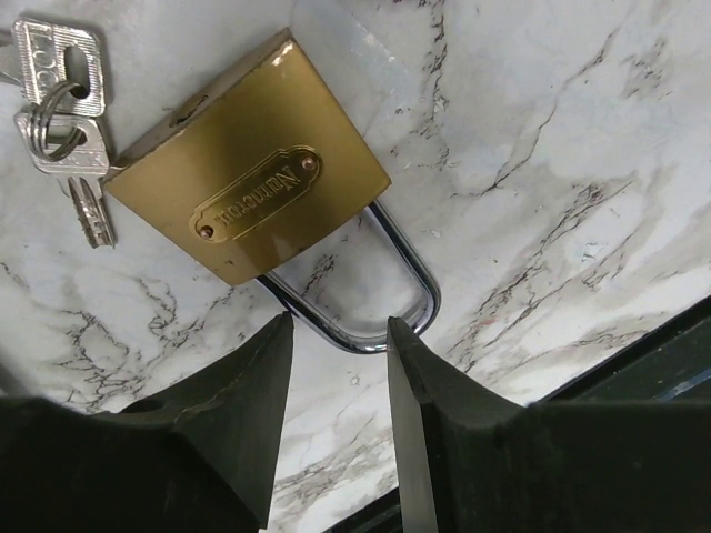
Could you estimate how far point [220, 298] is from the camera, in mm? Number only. 149
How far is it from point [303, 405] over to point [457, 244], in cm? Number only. 10.7
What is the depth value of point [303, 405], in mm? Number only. 204
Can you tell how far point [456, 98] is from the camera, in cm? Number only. 11.8
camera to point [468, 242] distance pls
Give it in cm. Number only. 15.5
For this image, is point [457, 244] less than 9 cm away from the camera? no
